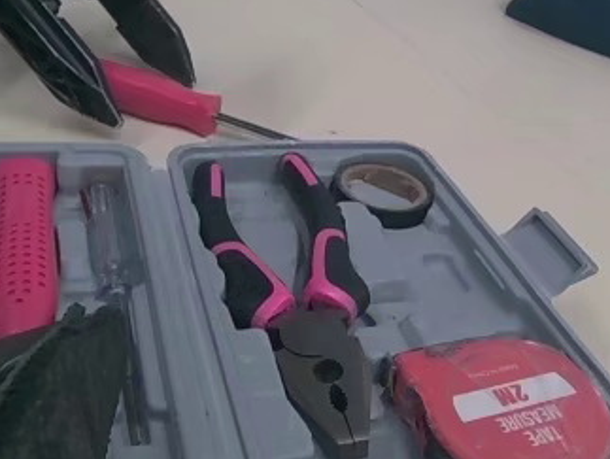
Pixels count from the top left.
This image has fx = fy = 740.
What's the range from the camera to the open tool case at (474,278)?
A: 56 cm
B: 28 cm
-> B
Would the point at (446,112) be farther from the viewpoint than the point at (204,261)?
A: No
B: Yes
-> B
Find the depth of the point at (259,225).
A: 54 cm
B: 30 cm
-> B
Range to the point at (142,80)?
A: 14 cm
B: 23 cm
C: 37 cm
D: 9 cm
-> C
